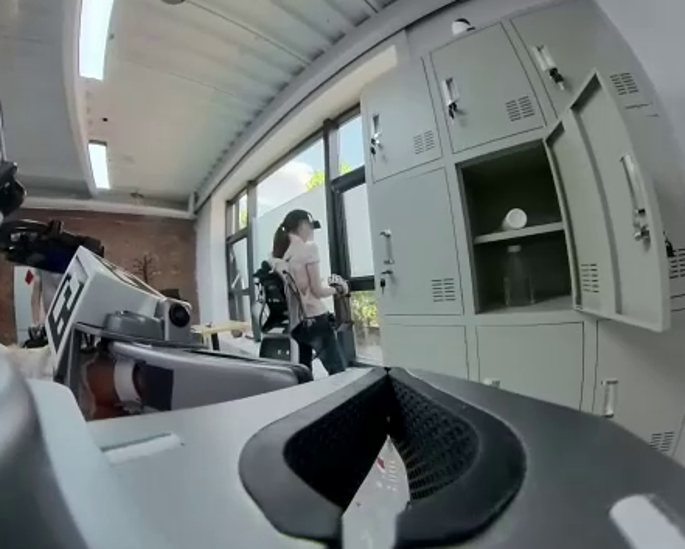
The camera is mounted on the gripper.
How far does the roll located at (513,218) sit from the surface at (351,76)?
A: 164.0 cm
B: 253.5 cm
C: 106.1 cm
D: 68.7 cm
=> A
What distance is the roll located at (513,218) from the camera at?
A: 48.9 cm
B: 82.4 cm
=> A
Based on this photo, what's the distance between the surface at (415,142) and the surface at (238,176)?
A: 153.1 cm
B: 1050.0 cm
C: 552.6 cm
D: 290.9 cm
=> D
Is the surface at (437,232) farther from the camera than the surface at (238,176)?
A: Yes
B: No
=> B
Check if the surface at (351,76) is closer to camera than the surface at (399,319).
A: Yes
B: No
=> B
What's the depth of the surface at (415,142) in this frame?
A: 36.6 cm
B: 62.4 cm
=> B
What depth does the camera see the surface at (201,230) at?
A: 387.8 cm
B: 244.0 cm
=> A
